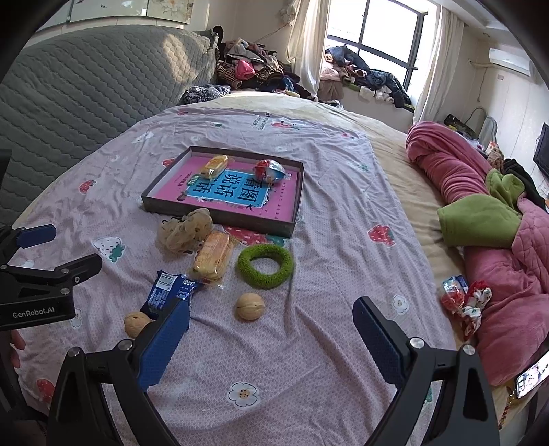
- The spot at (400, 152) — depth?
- 844 mm
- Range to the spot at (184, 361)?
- 193 mm
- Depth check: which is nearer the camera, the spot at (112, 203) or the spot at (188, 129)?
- the spot at (112, 203)
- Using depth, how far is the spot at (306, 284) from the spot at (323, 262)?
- 54 mm
